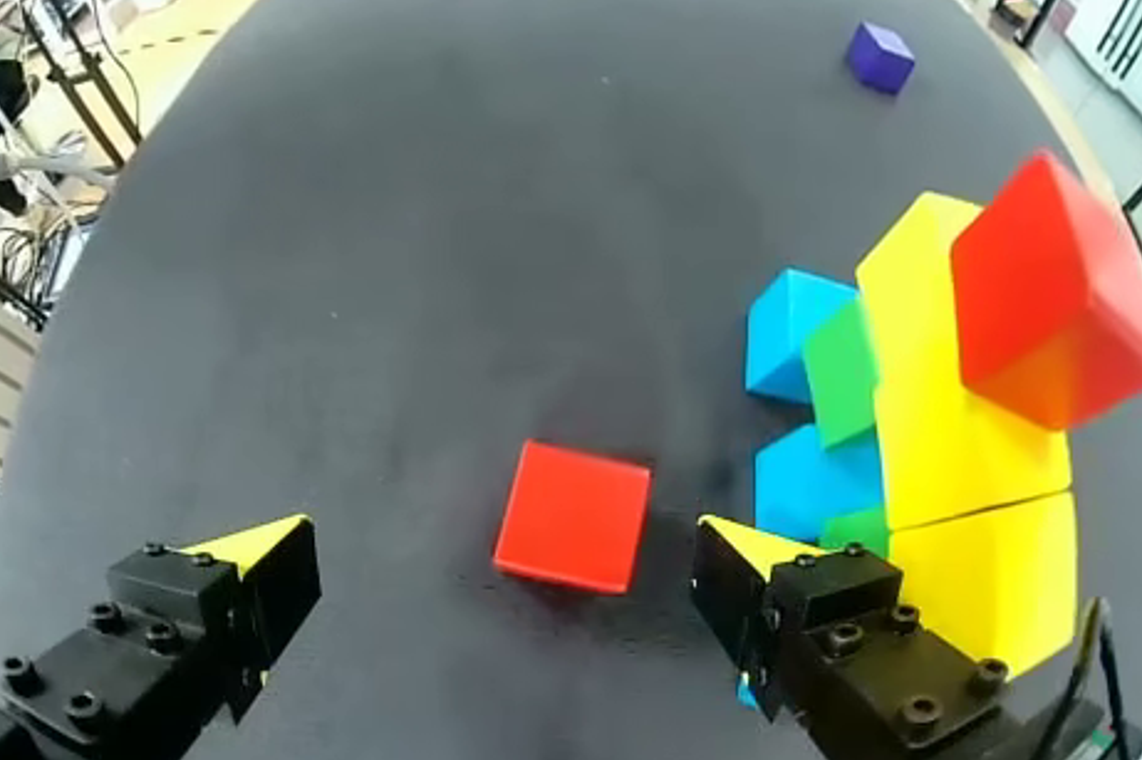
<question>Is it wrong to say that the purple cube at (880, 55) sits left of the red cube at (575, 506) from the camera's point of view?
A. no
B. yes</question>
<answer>B. yes</answer>
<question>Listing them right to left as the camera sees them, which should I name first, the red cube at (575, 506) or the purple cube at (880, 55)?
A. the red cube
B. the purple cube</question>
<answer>B. the purple cube</answer>
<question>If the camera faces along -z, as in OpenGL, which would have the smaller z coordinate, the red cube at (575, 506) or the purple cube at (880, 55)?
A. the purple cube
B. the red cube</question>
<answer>A. the purple cube</answer>
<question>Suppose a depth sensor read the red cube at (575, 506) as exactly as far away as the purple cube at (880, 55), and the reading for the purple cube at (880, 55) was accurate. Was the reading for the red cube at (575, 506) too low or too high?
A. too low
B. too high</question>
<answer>B. too high</answer>
